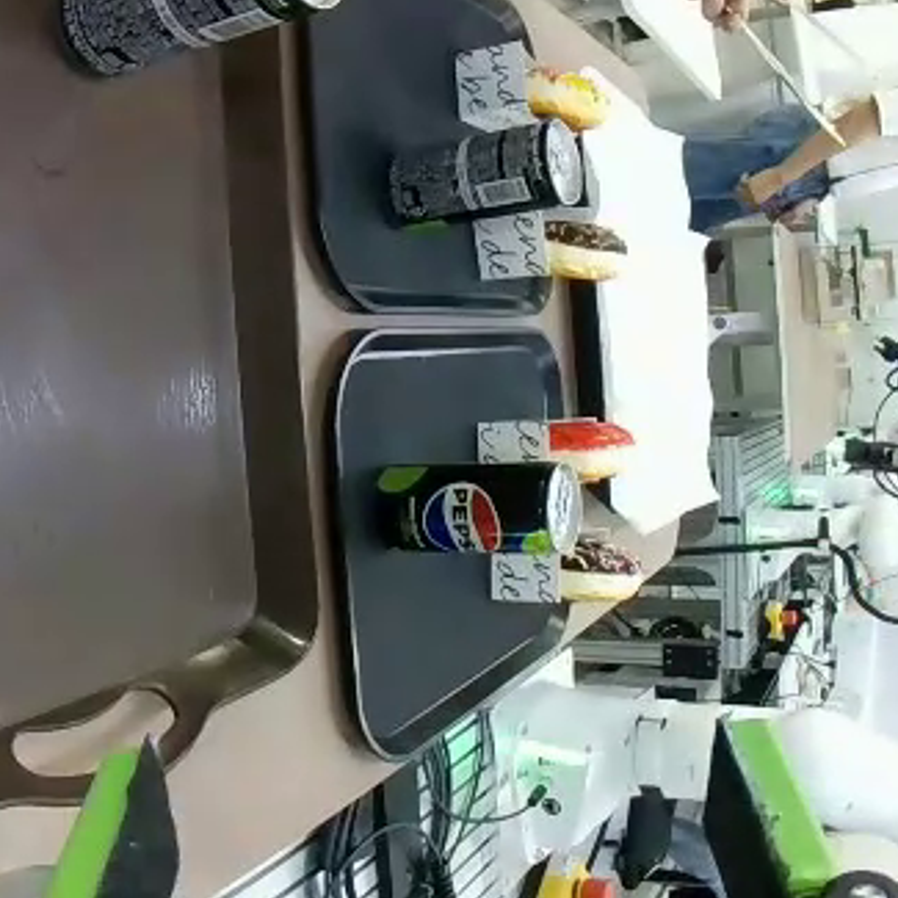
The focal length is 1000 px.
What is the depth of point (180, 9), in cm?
34.6
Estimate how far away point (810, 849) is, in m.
0.09
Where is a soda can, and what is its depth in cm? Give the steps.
Location: (507, 172)
Edges: (392, 187), (580, 159)
Size in the image = sqrt((580 - 392)^2 + (187 - 159)^2) = 190 px
Physical size: about 11.4 cm
Depth = focal length * physical size / size in the image = 1000 * 11.4 / 190 = 60.0 cm
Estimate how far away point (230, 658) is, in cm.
46.5
